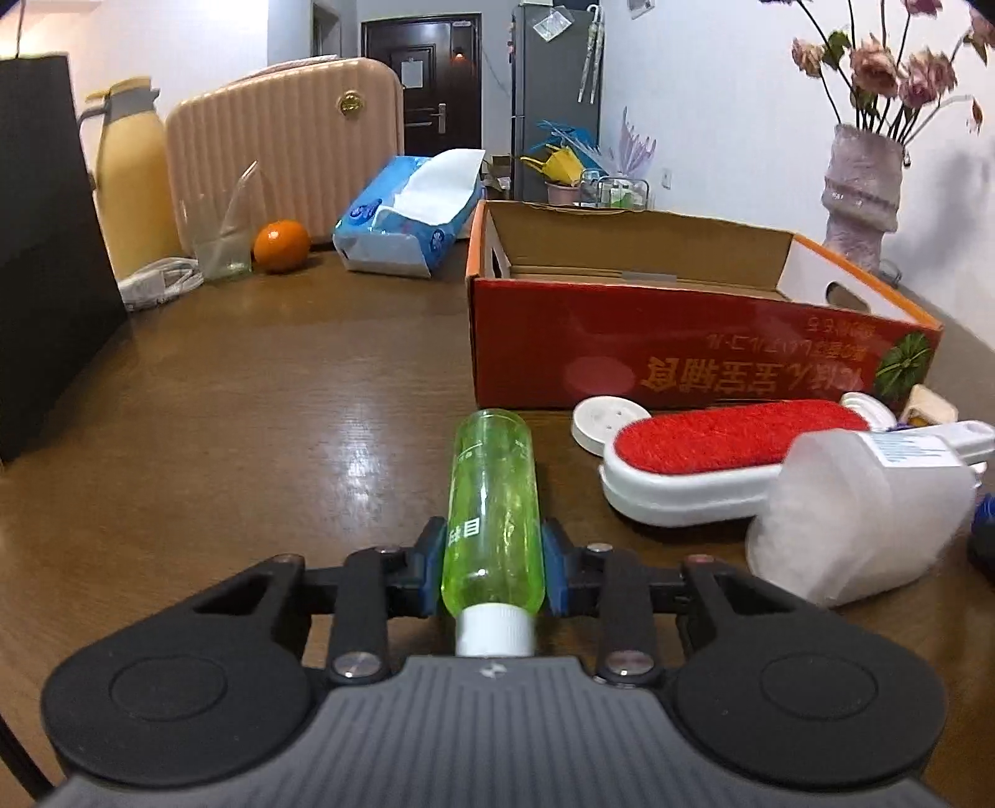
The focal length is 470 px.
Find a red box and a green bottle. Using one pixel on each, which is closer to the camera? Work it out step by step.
Red box: pixel (684, 365), depth ≈ 22.9 cm
Green bottle: pixel (495, 498), depth ≈ 14.2 cm
Comparison: 14.2 < 22.9
Answer: green bottle
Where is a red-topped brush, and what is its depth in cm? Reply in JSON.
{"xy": [727, 461], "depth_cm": 15.8}
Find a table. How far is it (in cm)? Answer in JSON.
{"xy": [250, 398], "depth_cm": 25.5}
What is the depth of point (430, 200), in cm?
39.9
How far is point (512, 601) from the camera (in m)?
0.115
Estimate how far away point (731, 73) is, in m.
1.060
